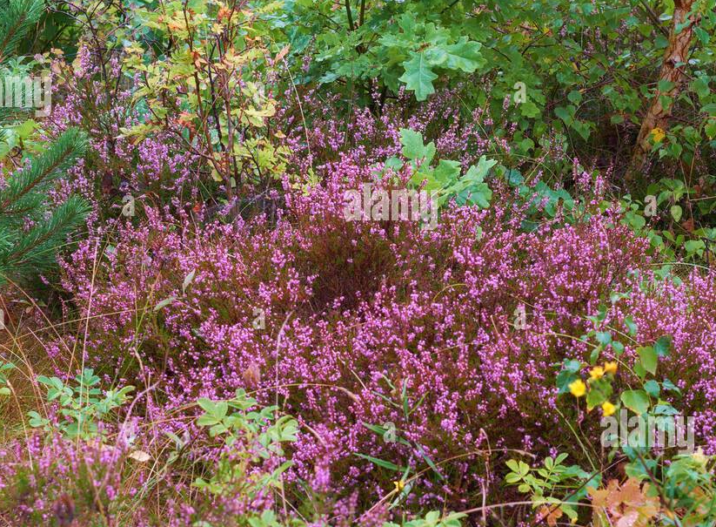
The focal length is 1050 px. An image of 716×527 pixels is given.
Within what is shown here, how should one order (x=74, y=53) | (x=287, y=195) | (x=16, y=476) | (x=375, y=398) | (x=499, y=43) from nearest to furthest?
(x=16, y=476)
(x=375, y=398)
(x=287, y=195)
(x=499, y=43)
(x=74, y=53)

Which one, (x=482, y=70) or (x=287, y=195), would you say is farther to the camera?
(x=482, y=70)

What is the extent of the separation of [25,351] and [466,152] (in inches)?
83.6

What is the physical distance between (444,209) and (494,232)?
0.95 feet

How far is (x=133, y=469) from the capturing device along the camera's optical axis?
9.80ft

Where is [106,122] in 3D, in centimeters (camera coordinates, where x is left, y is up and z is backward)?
(115, 65, -482)

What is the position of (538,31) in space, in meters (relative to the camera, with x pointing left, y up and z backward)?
(-0.90, 1.15, -5.18)

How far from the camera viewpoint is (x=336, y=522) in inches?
109

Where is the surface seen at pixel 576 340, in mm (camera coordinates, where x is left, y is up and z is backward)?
(-575, -201, -2741)

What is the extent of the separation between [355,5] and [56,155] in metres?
1.99

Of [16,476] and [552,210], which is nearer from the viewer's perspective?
[16,476]

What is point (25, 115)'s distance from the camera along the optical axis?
445 cm

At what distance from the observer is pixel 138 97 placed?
15.4 ft

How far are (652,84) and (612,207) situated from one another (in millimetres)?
1203

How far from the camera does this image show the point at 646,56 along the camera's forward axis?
5.09 metres

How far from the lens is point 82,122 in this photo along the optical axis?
190 inches

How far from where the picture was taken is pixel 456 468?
287 centimetres

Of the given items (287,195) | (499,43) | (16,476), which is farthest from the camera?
(499,43)

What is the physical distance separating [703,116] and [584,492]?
9.67 feet

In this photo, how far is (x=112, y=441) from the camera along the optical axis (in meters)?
3.08

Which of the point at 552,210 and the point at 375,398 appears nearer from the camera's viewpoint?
the point at 375,398

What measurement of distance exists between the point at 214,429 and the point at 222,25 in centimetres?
221

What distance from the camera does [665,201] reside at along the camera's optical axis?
5185mm
